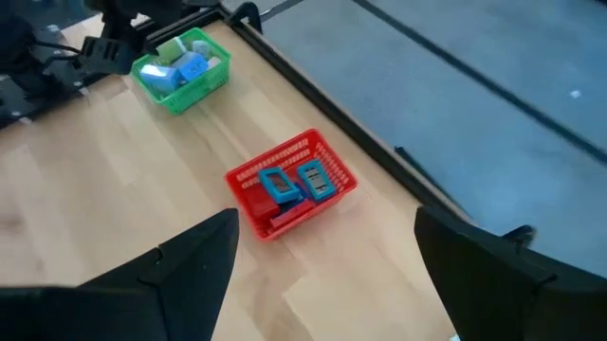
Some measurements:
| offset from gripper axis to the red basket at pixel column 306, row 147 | left: 0.2 inches and down: 3.2 inches |
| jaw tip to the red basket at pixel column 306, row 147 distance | 14.5 inches |
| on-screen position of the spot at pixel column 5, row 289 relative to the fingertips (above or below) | below |
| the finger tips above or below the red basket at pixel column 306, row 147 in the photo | below |
